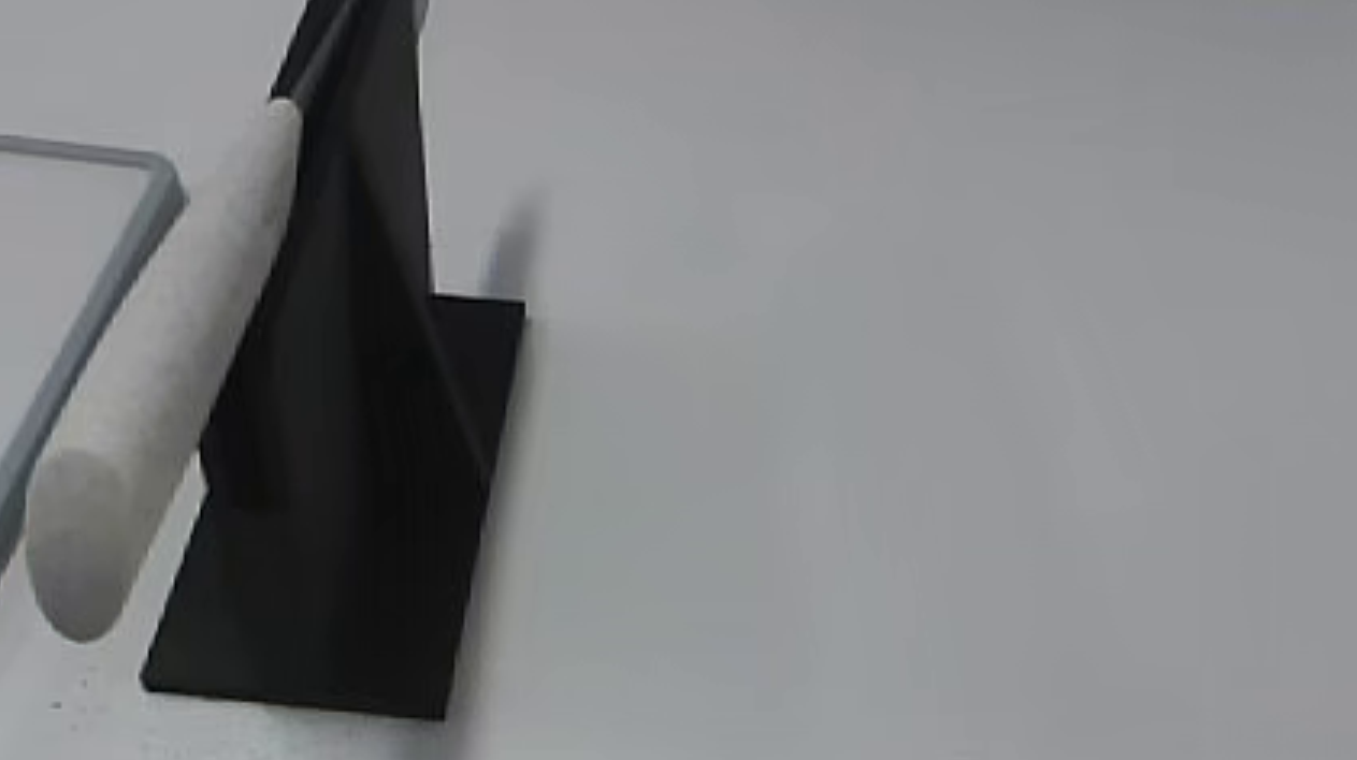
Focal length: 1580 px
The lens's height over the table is 0.338 m.
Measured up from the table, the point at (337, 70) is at 0.126 m.
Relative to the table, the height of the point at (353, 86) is 0.123 m.
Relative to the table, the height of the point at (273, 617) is 0.037 m.
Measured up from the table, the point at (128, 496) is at 0.145 m.
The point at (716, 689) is 0.000 m above the table.
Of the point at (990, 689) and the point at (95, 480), the point at (95, 480) is higher.
